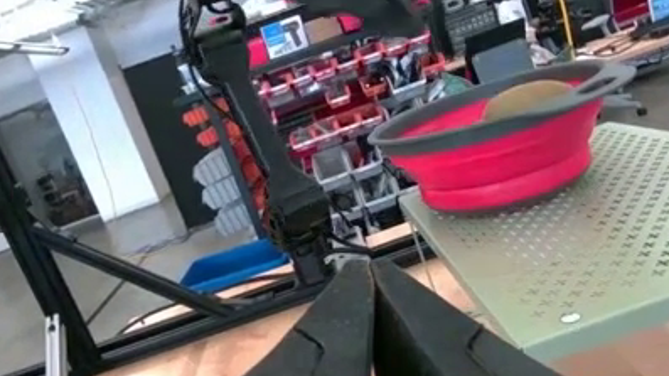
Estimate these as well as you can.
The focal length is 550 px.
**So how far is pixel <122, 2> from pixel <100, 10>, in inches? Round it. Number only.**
9

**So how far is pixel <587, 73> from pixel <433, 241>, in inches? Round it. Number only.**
8

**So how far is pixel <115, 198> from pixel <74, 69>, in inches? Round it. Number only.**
51

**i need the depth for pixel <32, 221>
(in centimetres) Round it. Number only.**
73

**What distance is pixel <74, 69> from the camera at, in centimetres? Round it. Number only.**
511

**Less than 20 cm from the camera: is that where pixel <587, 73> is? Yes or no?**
No.

